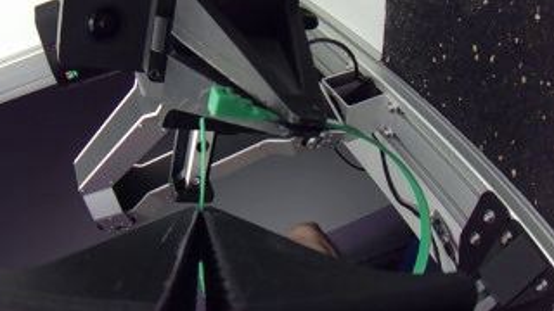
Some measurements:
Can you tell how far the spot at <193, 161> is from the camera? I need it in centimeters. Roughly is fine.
19
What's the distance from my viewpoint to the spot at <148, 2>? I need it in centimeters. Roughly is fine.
17
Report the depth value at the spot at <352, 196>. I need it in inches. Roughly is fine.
66
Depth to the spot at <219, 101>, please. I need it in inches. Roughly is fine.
4
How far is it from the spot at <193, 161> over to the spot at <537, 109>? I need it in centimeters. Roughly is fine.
28
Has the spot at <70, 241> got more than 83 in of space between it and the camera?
No
